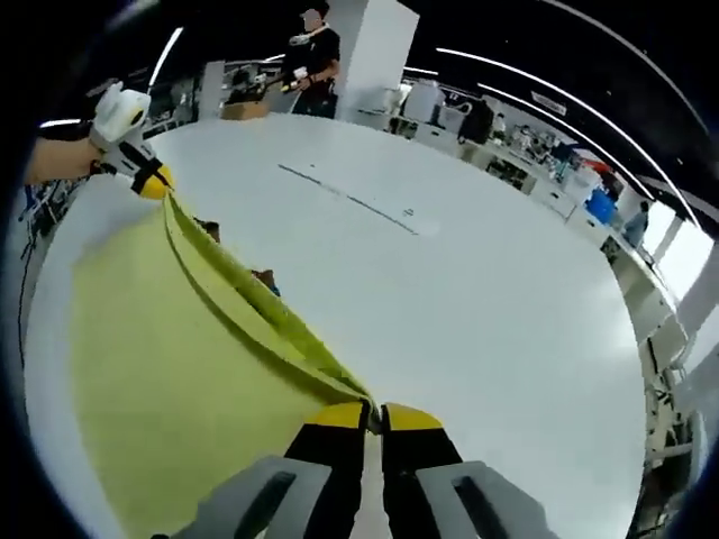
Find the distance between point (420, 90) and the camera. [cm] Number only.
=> 156.5
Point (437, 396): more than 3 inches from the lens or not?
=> yep
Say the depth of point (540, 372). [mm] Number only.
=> 156
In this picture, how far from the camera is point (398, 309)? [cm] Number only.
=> 18.0
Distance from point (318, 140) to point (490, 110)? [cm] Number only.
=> 181.0
